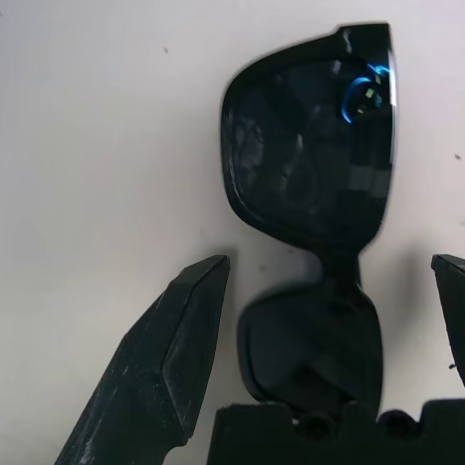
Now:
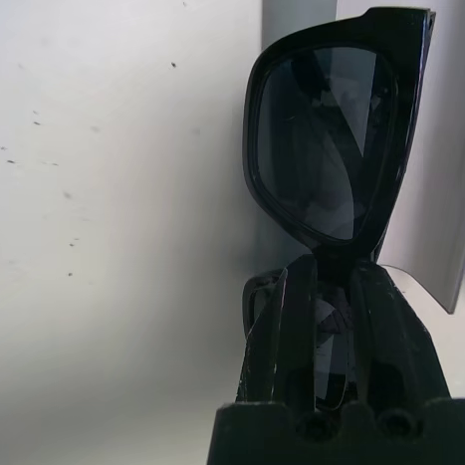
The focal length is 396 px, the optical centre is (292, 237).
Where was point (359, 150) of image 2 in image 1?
moved
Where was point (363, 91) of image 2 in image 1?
moved
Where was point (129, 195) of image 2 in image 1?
[392, 285]
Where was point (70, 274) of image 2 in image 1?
hidden
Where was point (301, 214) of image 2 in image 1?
moved
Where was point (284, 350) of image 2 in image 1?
on the gripper
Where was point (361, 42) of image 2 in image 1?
on the gripper
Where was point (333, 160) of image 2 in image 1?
moved
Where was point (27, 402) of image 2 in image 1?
out of view
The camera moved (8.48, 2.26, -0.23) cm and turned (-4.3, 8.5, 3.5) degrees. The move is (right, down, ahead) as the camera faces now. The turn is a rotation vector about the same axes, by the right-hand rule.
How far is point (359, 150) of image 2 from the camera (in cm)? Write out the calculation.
Match in image 1: it moved, so can't triangulate
Estimated depth: about 11.1 cm
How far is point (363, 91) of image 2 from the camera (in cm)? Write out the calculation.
Match in image 1: it moved, so can't triangulate
Estimated depth: about 10.3 cm
